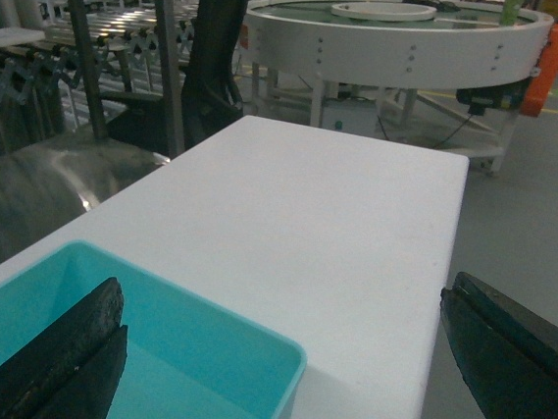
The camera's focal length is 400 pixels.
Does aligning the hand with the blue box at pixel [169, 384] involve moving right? nope
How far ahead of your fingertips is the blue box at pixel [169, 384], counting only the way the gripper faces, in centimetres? 13.1 centimetres
